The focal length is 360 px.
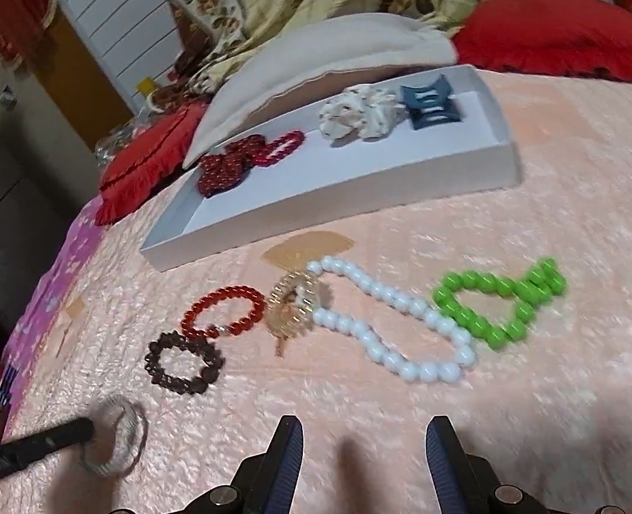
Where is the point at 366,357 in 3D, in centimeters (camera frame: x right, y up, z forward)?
(2.4, -4.8, 16.6)

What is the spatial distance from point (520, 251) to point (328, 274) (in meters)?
0.113

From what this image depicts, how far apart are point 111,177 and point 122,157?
0.065m

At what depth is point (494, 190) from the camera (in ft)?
0.696

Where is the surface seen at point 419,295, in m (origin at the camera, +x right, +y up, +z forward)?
(0.052, -0.019, 0.178)

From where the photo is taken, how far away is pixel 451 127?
0.293 meters

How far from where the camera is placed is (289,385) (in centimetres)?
17.4

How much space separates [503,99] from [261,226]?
0.871 feet

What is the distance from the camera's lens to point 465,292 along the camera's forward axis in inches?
6.53

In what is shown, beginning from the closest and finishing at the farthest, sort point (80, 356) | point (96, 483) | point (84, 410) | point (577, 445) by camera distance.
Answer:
point (577, 445), point (96, 483), point (84, 410), point (80, 356)

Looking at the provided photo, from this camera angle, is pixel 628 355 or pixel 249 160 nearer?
pixel 628 355

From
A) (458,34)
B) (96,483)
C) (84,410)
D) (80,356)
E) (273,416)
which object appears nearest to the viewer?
(273,416)

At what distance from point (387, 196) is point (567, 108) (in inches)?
8.17

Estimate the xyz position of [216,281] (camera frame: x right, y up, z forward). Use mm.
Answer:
(-79, -17, 279)

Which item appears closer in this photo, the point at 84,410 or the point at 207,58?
the point at 84,410

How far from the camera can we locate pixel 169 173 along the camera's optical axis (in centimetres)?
55.5

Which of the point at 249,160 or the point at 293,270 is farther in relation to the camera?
the point at 249,160

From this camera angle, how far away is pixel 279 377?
0.593 ft

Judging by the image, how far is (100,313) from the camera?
0.369 metres

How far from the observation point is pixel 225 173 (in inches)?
15.65

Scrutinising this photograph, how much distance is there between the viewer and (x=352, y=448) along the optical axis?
0.134 m

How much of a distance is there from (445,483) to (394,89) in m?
0.389

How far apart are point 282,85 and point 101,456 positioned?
0.463m
